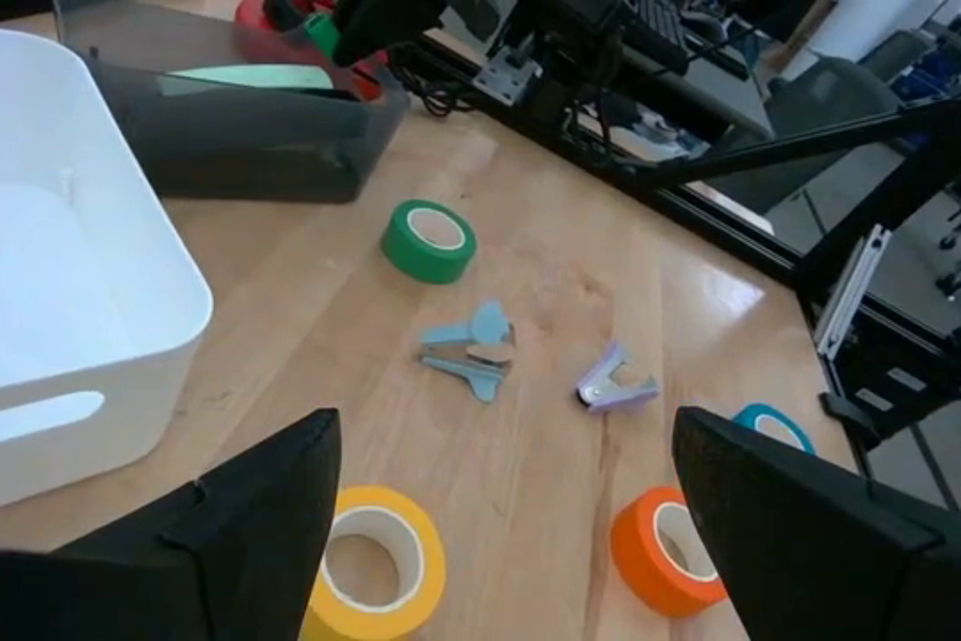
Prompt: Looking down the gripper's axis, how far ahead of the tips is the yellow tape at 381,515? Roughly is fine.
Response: ~10 centimetres

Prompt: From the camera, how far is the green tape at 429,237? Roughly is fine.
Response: ~39 centimetres

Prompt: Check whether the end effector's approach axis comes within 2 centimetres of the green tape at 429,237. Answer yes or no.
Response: no

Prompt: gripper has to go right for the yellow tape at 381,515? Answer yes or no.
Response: no

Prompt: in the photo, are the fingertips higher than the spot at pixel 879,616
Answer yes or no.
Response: yes

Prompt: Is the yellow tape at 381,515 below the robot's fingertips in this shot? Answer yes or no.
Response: yes

